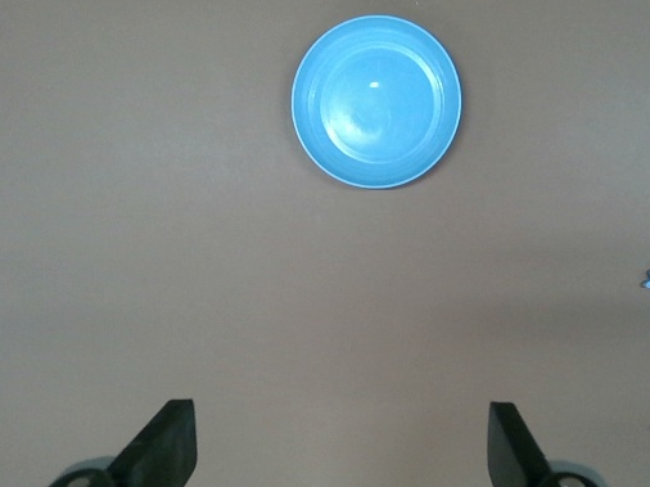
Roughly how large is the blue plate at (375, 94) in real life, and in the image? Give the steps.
Physical span ≈ 19.9 cm
Opposite edges: (376, 16), (376, 188)
Span in pixels = 188 - 16 = 172 px
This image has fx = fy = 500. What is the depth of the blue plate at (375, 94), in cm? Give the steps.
Distance from the camera = focal length · physical span / span in pixels = 500 · 19.9 / 172 = 57.8 cm
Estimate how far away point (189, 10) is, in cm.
60.7
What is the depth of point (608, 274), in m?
0.61
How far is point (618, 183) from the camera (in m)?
0.60
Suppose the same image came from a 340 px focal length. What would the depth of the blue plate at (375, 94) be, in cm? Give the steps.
Distance from the camera = focal length · physical span / span in pixels = 340 · 19.9 / 172 = 39.3 cm
